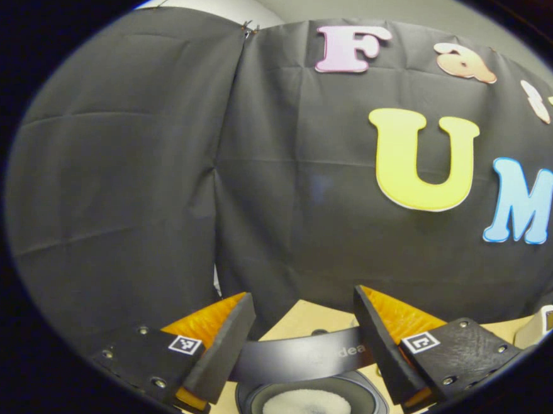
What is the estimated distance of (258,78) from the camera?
24.30 inches

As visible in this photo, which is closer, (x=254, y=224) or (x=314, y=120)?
(x=314, y=120)

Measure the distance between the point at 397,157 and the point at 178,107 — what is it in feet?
2.37

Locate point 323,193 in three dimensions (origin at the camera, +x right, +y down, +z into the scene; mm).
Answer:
(141, -48, 598)

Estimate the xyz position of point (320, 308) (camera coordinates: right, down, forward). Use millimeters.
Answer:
(149, 424, 638)

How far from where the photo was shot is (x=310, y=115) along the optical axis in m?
0.58

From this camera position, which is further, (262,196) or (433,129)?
(262,196)

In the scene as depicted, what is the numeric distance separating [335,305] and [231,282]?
43.3cm

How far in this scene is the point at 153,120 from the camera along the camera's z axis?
49.6 cm

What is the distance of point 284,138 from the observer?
2.044 feet

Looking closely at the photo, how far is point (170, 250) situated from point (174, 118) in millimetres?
500

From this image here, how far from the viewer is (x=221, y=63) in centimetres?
60.2

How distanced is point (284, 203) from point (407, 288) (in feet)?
1.74

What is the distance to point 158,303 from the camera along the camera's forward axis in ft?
1.81

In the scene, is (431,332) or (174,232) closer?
(431,332)

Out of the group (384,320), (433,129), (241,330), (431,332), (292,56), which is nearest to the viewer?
(431,332)

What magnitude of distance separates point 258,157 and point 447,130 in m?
0.61

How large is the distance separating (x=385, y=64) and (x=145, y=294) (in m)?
1.19

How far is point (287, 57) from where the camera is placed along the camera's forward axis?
56.4 centimetres

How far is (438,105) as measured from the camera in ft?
1.23

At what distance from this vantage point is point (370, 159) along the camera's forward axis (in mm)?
517

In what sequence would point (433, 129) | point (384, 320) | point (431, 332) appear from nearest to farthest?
point (431, 332) < point (384, 320) < point (433, 129)

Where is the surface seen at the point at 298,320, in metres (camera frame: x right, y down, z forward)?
(0.062, 0.445, 0.589)
